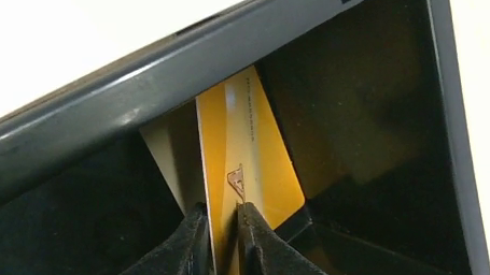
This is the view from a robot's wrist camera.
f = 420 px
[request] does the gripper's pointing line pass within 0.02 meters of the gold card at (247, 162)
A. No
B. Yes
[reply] B. Yes
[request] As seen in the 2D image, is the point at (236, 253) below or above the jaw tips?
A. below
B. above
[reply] A. below
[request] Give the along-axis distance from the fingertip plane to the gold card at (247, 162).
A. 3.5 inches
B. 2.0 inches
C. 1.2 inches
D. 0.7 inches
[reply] D. 0.7 inches
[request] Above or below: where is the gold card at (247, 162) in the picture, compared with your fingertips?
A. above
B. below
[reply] A. above
